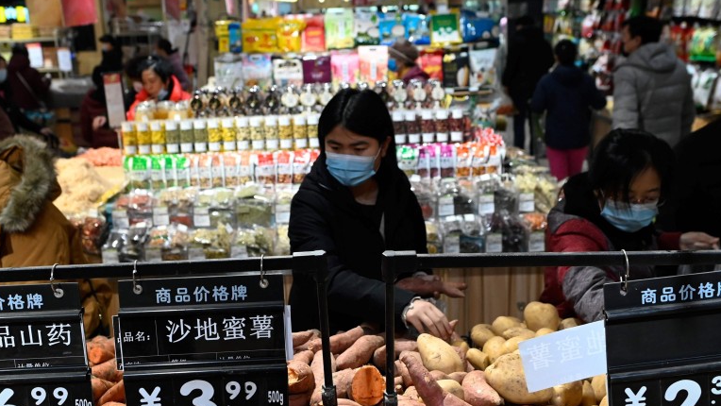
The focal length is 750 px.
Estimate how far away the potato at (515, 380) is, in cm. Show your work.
Opposite edges: (500, 356), (546, 404)
True size ~ 14.4 cm
Size in the image = sqrt((546 - 500)**2 + (404 - 356)**2) = 66 px
Distance = focal length * true size / size in the image = 750 * 14.4 / 66 = 163.6 cm
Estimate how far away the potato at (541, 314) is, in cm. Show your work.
Opposite edges: (523, 316), (559, 316)
True size ~ 9.6 cm
Size in the image = 559 - 523 = 36 px
Distance = focal length * true size / size in the image = 750 * 9.6 / 36 = 200.0 cm
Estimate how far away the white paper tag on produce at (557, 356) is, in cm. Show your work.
Opposite edges: (522, 368), (605, 346)
True size ~ 15.3 cm
Size in the image = sqrt((605 - 522)**2 + (368 - 346)**2) = 86 px
Distance = focal length * true size / size in the image = 750 * 15.3 / 86 = 133.4 cm
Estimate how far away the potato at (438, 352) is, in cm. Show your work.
Opposite edges: (417, 347), (465, 368)
True size ~ 12.4 cm
Size in the image = sqrt((465 - 417)**2 + (368 - 347)**2) = 52 px
Distance = focal length * true size / size in the image = 750 * 12.4 / 52 = 178.8 cm
